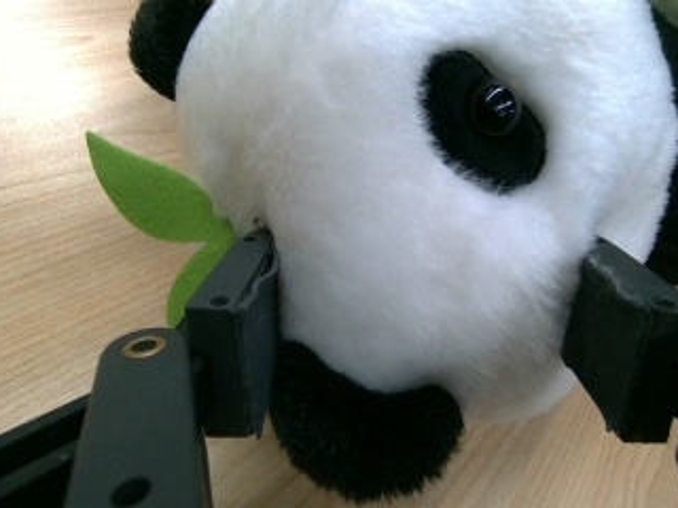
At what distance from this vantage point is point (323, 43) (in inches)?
2.85

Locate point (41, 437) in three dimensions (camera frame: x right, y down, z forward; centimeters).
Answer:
(-3.9, 2.4, 6.4)

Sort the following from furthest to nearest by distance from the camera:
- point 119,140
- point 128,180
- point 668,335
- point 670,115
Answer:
1. point 119,140
2. point 128,180
3. point 670,115
4. point 668,335

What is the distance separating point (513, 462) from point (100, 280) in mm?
137

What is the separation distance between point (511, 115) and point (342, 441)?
2.36 inches

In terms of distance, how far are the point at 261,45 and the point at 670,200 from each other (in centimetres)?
8.4

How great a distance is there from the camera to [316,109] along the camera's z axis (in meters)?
0.074

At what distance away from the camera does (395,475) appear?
0.083m

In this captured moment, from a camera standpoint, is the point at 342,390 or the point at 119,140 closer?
the point at 342,390

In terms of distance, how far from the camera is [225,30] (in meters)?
0.090

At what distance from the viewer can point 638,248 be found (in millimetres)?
87

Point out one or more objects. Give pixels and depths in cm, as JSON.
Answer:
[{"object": "green felt leaf", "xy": [149, 200], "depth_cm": 11.1}]

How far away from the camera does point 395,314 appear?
77 mm

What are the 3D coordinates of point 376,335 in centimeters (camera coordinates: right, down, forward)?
(0.6, 1.4, 7.8)

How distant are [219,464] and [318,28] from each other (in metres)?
0.105

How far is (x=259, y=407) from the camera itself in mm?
75

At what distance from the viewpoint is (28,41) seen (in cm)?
19.3

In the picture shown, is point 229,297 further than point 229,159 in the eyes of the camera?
No
